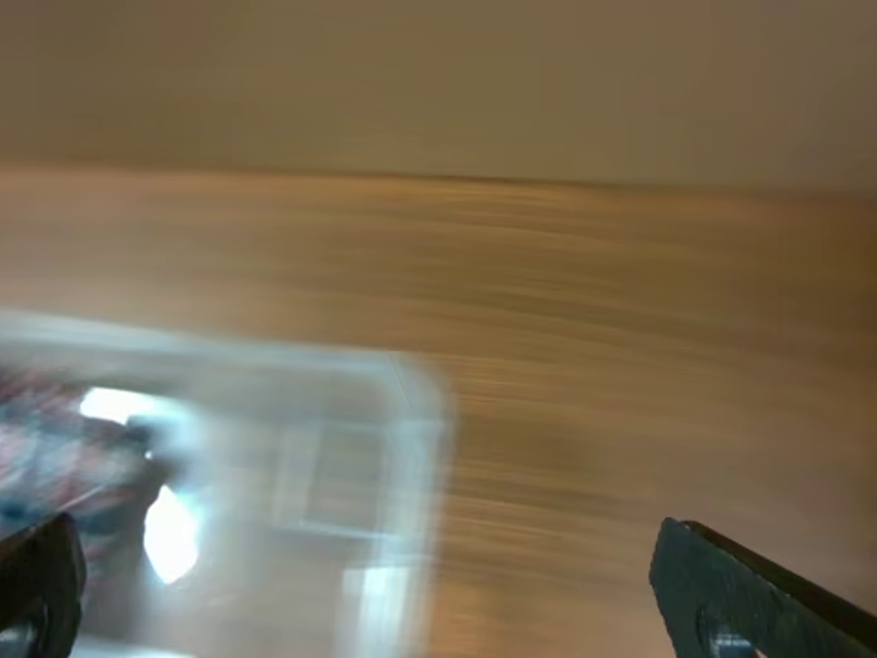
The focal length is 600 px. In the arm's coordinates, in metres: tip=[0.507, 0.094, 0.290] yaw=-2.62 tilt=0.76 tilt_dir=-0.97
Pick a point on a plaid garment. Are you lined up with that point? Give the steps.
Plaid garment: at (8, 459)
Spot straight below the gripper: (419, 535)
Gap right in the image ≈ -0.291 m
Gap up in the image ≈ 0.047 m
Image right, in the arm's axes = (cos(yaw), sin(yaw)) = (cos(-2.62), sin(-2.62)) = (-0.867, -0.498)
Image up, in the arm's axes = (-sin(yaw), cos(yaw)) = (0.498, -0.867)
Move = gap right × image right + gap up × image up = -0.291 × (-0.867, -0.498) + 0.047 × (0.498, -0.867) = (0.276, 0.104) m
New position = tip + move = (0.507, 0.094) + (0.276, 0.104) = (0.783, 0.198) m
Length of the move = √(0.276² + 0.104²) = 0.295 m
Lined up (within 0.02 m)? 0.295 ≥ 0.02, so no
